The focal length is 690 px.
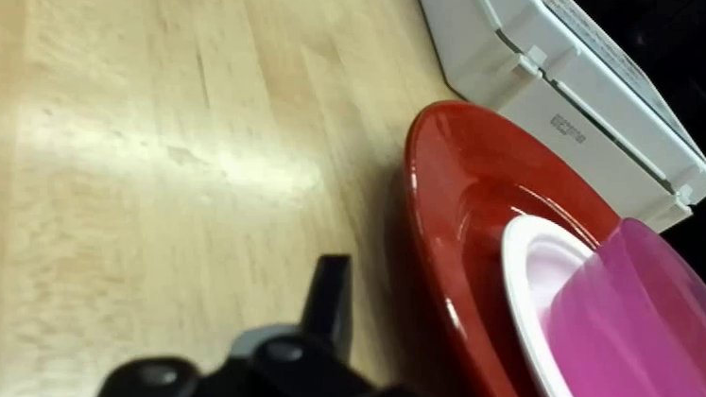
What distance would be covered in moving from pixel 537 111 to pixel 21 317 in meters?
0.323

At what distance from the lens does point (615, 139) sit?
41.4cm

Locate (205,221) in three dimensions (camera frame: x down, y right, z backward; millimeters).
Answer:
(6, -35, -172)

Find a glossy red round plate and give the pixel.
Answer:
(461, 174)

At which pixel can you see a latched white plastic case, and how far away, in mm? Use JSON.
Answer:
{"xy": [566, 62], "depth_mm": 374}

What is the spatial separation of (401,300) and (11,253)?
4.47 inches

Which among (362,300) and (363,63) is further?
(363,63)

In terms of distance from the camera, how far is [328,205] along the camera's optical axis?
21.6 cm

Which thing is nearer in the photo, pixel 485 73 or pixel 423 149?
pixel 423 149

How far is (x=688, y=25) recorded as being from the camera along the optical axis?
1092 mm

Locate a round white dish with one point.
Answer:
(525, 297)

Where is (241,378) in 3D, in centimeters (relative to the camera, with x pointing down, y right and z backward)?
(2.9, -1.8, -11.4)

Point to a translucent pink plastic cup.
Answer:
(650,346)

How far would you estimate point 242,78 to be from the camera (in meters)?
0.229

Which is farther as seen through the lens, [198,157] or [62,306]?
[198,157]

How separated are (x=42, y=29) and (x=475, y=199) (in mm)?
173

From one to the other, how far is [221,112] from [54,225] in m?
0.077

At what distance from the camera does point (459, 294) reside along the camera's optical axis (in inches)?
7.66

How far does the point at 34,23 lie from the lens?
0.175 metres

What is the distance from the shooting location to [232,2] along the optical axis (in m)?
0.259

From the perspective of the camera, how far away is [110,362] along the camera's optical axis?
130mm
